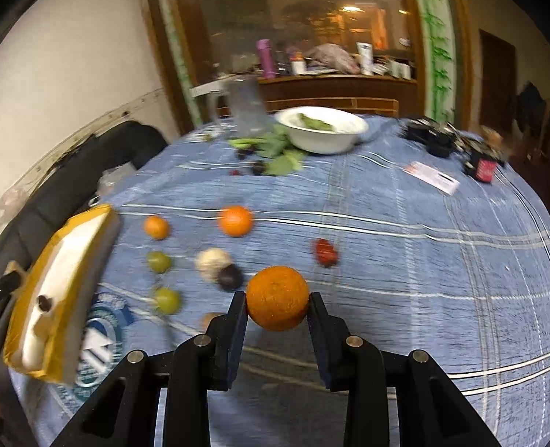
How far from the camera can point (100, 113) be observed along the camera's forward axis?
0.982 metres

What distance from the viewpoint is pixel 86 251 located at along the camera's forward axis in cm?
21.2

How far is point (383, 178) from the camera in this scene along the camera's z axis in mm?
285

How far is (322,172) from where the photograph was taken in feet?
1.017

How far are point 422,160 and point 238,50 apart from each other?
1301 mm

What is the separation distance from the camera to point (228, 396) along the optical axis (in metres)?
0.119

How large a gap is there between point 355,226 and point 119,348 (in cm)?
27.2

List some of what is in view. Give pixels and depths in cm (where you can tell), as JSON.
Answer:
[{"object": "dark fruit", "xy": [229, 276], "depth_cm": 18.5}, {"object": "orange", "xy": [277, 298], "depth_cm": 10.2}, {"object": "pale fruit", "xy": [213, 262], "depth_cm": 19.3}, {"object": "tray", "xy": [59, 279]}, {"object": "glass jug", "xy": [245, 108]}, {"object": "paper card", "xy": [434, 177], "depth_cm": 27.4}]

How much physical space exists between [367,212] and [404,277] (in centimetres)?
9.2

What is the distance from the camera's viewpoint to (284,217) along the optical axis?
0.827ft

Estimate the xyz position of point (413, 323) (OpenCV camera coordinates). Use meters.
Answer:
(0.107, 0.075, 0.136)

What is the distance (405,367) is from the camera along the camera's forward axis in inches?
2.30

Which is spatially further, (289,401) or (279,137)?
(279,137)

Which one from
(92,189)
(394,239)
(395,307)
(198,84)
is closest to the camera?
(395,307)

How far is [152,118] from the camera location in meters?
1.367

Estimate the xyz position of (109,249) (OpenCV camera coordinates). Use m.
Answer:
(-0.247, 0.034, 0.267)

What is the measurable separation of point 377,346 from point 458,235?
0.161 m

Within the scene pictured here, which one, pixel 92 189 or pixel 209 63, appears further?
pixel 209 63
